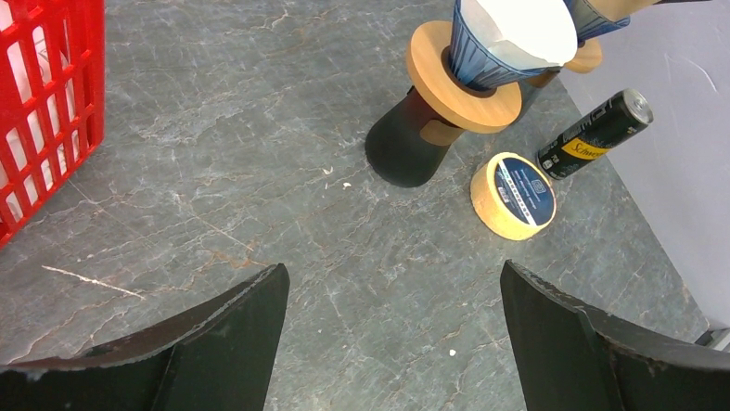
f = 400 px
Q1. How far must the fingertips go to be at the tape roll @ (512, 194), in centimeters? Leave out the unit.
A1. 36.1

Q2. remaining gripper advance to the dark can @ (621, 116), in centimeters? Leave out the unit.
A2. 32.3

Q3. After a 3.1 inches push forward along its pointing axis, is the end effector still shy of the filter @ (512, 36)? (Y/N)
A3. Y

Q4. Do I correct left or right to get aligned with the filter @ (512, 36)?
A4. right

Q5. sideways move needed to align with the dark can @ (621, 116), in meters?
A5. right: 0.269

